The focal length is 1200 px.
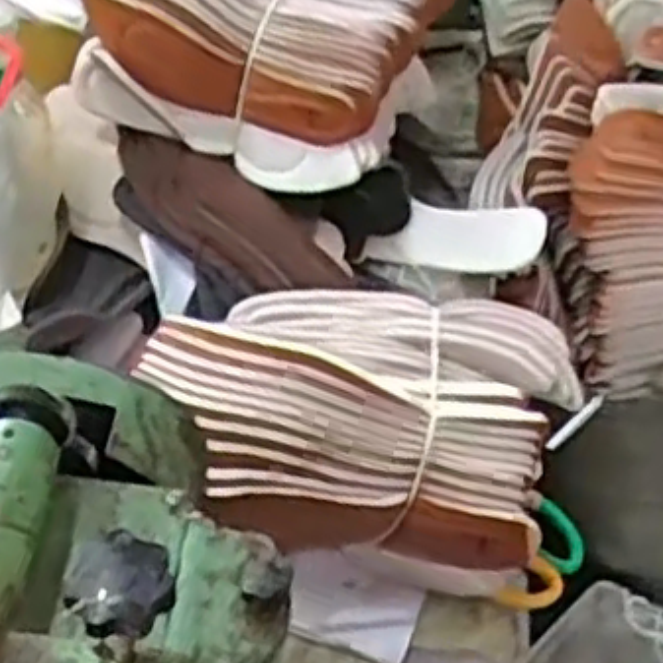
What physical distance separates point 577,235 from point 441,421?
0.34 m

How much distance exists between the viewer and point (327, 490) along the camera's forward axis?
0.68 meters

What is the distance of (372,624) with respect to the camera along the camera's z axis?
75.1cm

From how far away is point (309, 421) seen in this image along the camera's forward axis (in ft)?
2.24

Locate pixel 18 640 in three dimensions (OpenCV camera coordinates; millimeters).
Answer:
(-120, 119, 446)

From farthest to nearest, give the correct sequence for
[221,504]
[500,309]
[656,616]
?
[656,616], [500,309], [221,504]

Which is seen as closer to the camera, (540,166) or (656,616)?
(540,166)

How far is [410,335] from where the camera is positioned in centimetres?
82.1

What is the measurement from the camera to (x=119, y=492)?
543 mm

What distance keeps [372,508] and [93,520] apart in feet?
0.66

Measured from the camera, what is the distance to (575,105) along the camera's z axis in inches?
38.52

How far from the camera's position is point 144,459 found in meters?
0.56

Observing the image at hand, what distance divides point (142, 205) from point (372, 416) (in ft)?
1.11

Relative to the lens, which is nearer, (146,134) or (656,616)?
(146,134)

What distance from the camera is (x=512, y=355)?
32.29 inches

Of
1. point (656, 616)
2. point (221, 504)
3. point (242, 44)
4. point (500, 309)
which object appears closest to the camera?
point (221, 504)

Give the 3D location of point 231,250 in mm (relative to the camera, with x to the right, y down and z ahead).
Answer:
(-77, -61, 914)

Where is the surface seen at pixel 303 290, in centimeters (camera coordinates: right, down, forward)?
(-2.0, -3.0, 87.2)

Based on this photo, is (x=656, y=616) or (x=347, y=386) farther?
(x=656, y=616)

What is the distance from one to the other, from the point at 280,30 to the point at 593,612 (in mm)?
663

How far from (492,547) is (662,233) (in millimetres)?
358

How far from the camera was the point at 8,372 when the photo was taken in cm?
56.8

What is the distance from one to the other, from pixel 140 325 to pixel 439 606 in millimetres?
314
